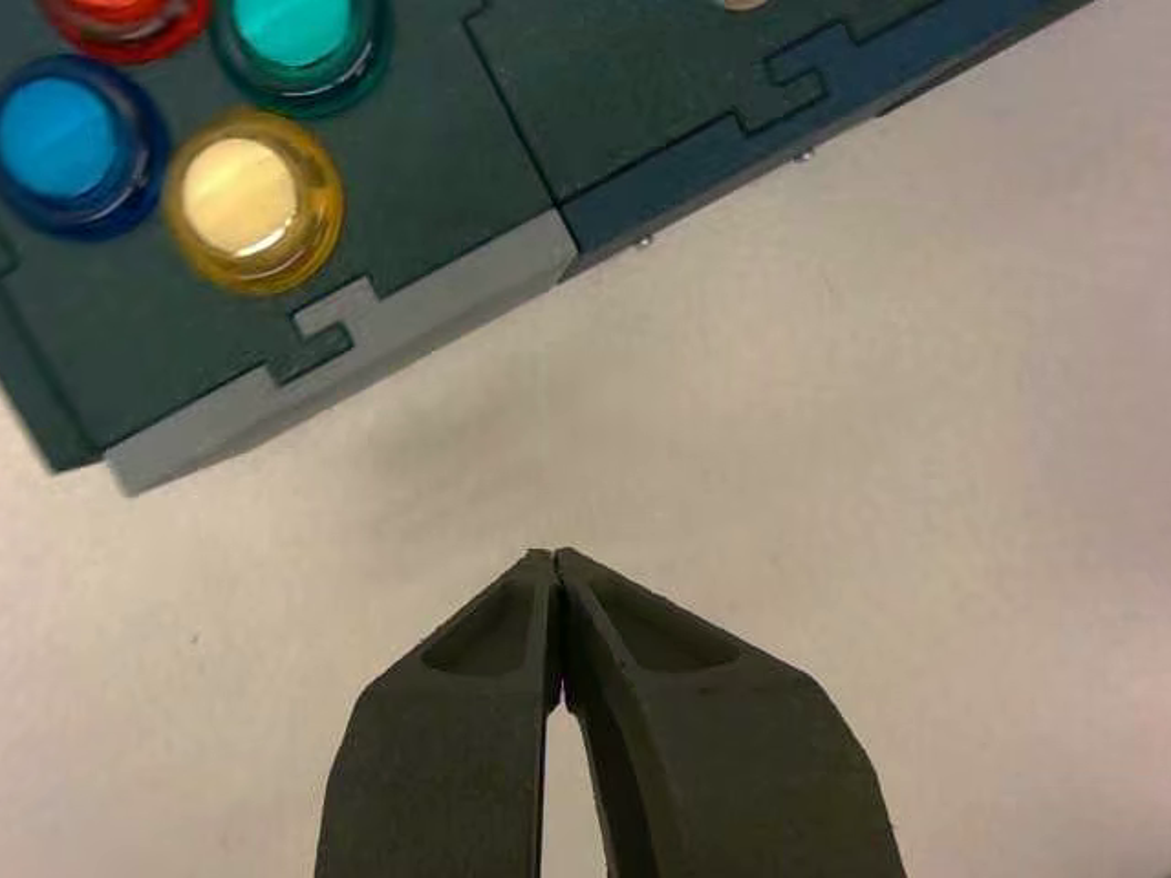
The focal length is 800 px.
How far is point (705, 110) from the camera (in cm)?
15.2
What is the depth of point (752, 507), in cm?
24.9
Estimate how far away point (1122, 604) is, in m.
0.26
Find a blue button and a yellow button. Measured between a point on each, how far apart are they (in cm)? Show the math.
Blue button: at (55, 132), depth ≈ 14.2 cm
Yellow button: at (255, 191), depth ≈ 14.4 cm
Offset across the image ≈ 3.7 cm
Depth offset = 14.4 − 14.2 = 0.2 cm
Straight-line distance = √(offset across the image² + depth offset²) = √(3.7² + 0.2²) = 3.7 cm
